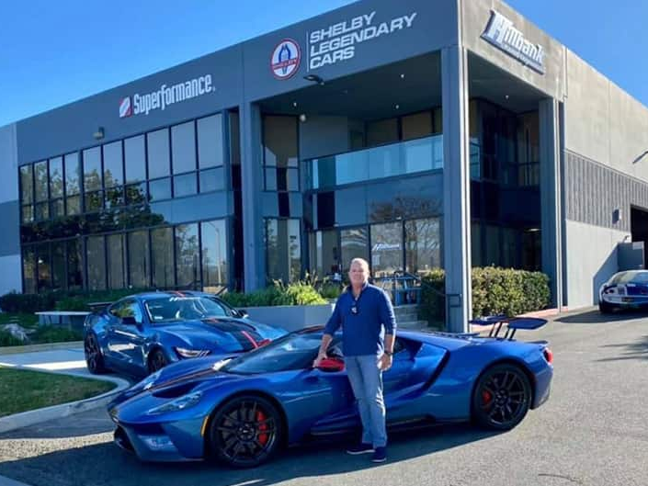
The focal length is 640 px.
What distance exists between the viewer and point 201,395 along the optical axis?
203 inches

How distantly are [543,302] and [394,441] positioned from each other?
1397 centimetres

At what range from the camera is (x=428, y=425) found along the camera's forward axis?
5.74 metres

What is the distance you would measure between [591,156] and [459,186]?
9.73m

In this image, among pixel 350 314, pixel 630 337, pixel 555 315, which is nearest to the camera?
pixel 350 314

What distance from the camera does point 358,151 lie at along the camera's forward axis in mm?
19214

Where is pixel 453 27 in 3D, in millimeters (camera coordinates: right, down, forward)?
(3053, -5089, 15107)

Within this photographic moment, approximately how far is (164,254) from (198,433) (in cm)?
1689

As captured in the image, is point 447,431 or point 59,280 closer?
point 447,431

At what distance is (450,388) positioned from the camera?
571cm

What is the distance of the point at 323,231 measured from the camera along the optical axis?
66.5 ft

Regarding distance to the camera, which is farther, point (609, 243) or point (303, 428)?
point (609, 243)

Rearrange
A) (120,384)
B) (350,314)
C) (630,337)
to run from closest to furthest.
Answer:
(350,314) < (120,384) < (630,337)

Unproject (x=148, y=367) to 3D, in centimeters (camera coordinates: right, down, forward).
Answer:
(-240, 171, 874)

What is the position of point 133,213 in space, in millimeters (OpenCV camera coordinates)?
(-6602, -1020, 22142)

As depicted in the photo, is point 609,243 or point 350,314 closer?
point 350,314

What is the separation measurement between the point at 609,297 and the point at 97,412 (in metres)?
14.4

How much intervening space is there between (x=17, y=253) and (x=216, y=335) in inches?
859

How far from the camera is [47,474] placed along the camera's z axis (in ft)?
17.4

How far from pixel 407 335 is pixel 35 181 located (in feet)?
78.6

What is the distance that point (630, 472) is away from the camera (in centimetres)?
465

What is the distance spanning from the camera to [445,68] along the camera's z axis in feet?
49.9

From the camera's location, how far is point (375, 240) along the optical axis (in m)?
19.1
